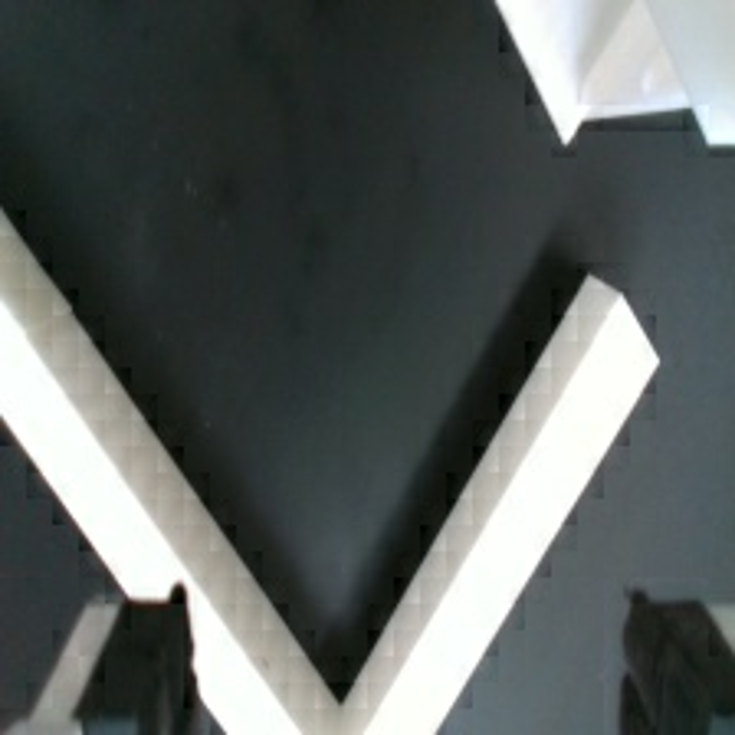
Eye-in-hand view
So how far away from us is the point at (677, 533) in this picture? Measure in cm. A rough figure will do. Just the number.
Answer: 22
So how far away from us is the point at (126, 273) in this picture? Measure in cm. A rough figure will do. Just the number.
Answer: 21
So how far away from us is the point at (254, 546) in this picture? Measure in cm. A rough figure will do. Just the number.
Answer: 23
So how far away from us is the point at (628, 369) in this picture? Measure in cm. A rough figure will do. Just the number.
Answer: 19
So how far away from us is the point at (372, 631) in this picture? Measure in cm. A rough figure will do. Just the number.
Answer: 23
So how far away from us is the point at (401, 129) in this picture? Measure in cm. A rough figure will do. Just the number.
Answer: 21
